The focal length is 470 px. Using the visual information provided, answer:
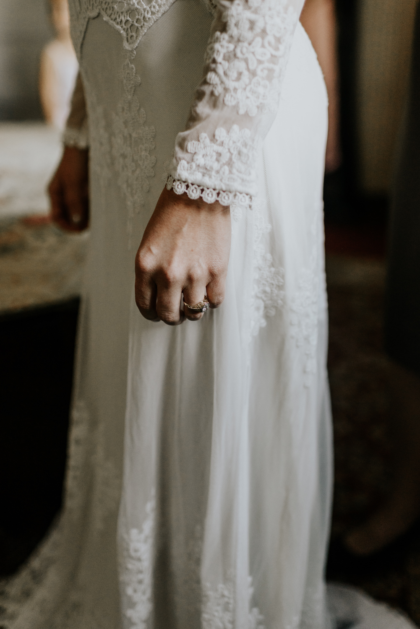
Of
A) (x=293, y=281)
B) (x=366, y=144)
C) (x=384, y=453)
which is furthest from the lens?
(x=366, y=144)

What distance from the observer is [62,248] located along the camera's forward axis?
5.31ft

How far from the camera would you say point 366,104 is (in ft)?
10.3

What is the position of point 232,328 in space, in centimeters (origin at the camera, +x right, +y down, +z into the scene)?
(3, 2, 56)

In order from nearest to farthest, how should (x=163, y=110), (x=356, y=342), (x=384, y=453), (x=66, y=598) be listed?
(x=163, y=110) → (x=66, y=598) → (x=384, y=453) → (x=356, y=342)

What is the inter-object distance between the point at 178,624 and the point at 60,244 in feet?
4.12

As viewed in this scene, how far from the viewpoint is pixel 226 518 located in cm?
63

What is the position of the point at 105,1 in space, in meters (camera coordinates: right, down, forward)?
(-0.11, -0.34, 0.51)

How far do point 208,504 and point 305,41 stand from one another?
624 millimetres

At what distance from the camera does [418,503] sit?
1.06 m

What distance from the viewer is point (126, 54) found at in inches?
20.5

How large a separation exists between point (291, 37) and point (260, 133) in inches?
3.7

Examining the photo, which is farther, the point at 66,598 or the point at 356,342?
the point at 356,342

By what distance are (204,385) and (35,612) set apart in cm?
65

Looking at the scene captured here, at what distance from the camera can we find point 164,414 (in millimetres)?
638

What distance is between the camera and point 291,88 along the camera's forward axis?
0.57m

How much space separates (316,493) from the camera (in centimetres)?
76

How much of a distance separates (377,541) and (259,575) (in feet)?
1.46

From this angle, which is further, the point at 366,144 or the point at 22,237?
the point at 366,144

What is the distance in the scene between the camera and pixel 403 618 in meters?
0.88

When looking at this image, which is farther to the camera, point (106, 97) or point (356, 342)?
point (356, 342)

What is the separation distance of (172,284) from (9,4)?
8.14 feet

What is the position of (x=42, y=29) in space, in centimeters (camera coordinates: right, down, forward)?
(-81, -138, 226)
